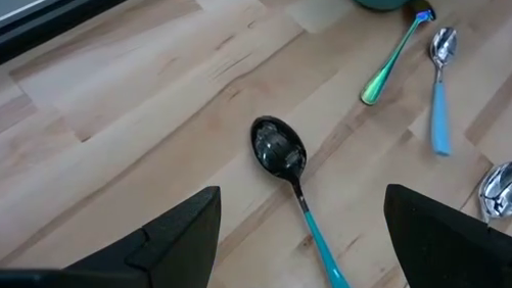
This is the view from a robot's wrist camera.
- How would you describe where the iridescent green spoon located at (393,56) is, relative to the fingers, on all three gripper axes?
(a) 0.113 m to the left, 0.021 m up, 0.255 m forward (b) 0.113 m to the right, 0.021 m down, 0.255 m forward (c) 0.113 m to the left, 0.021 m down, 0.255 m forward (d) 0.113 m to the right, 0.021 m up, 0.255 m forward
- d
